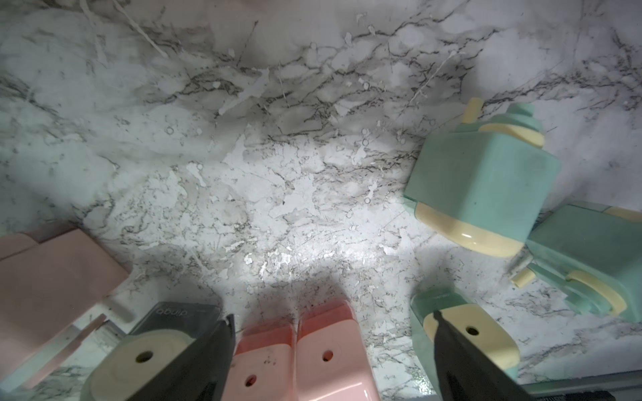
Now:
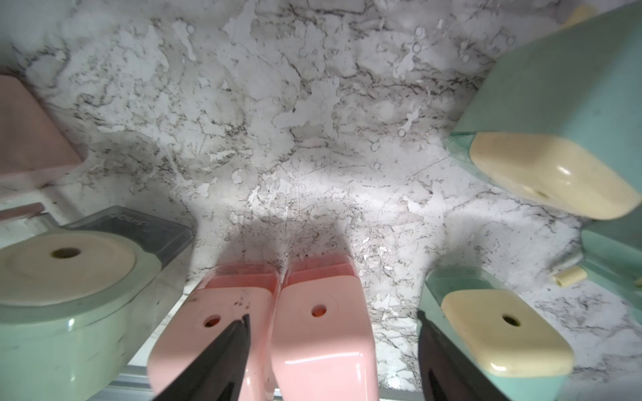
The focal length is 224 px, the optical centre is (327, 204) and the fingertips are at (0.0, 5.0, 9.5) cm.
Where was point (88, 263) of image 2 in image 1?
[160, 360]
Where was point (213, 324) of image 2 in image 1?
[252, 383]
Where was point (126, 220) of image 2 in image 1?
[171, 313]
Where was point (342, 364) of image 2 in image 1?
[351, 393]
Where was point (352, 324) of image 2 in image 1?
[353, 362]
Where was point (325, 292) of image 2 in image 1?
[330, 339]
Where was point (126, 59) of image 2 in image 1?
[155, 196]
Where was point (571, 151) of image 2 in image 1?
[467, 227]
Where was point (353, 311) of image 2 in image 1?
[352, 351]
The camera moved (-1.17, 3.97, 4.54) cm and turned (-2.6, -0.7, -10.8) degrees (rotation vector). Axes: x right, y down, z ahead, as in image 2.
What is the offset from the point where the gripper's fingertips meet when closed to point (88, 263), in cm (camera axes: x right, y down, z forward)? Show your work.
In image 1: (160, 360)
Lens distortion: small
With the camera's turn undone = (160, 360) rotated by (2.6, 0.7, 10.8) degrees = (144, 312)
Parallax in x = 144 - 88 = 56 px
Pixels from centre = 144 - 327 = -183 px
Depth = (focal length * move right - pixels from centre * move ahead) / parallax = (224 * (-1.17) - (-183) * 4.54) / 56 = (-262.08 - (-830.82)) / 56 = 568.74 / 56 = 10.2 cm
Right of the camera ≈ -11.0 cm
Down from the camera ≈ 2.5 cm
Offset = (right, down, depth) - fingertips = (-11.0, 2.5, 10.2) - (0.0, 5.0, 9.5) = (-11.0, -2.5, 0.7) cm
If I closed now, would that point be between the fingertips? no
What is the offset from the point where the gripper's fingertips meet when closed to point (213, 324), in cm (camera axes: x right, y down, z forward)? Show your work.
In image 1: (252, 383)
Lens distortion: small, but non-square pixels can throw off triangulation
Depth ≈ 12.3 cm
Right of the camera ≈ -6.3 cm
Down from the camera ≈ 6.2 cm
Offset = (right, down, depth) - fingertips = (-6.3, 6.2, 12.3) - (0.0, 5.0, 9.5) = (-6.3, 1.2, 2.8) cm
If I closed now, would that point be between the fingertips? no
